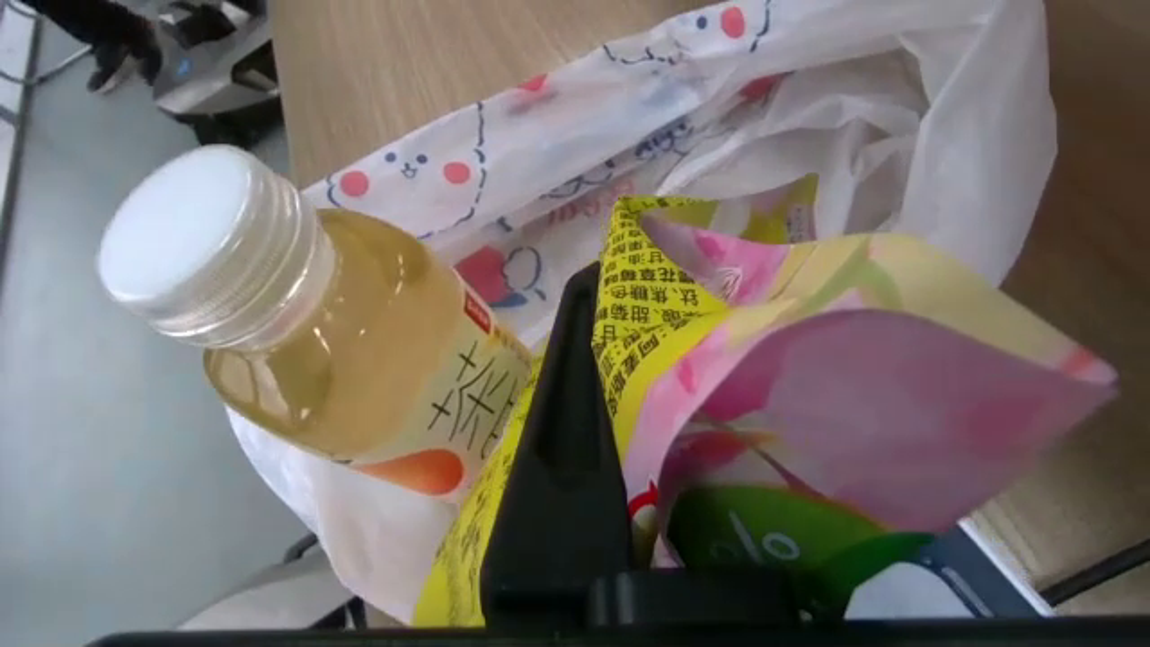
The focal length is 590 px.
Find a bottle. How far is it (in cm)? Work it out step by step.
Location: (365, 360)
Edge pixels: (257, 423), (362, 215)
Span in pixels = sqrt((362 - 257)**2 + (423 - 215)**2) = 233 px
Actual span ~ 5.8 cm
Distance from the camera = focal length * actual span / span in pixels = 590 * 5.8 / 233 = 14.7 cm
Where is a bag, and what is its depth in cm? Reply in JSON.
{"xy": [832, 114], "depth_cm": 27.5}
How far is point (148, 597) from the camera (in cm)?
112.2
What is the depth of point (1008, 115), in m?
0.199
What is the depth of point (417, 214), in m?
0.270
